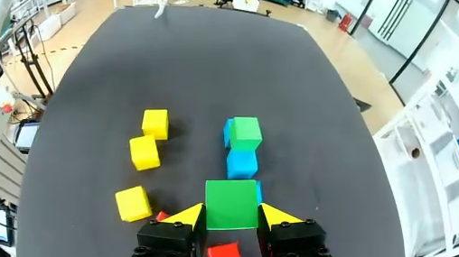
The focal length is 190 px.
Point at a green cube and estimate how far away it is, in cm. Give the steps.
Pixel: (231, 203)
Edges: (205, 205), (259, 204)
Span in the image = sqrt((259 - 205)^2 + (205 - 204)^2) = 54 px
Actual span: about 3.3 cm
Distance = focal length * actual span / span in the image = 190 * 3.3 / 54 = 11.6 cm
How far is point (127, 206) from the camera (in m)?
0.163
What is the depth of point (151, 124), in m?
0.220
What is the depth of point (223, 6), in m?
2.186
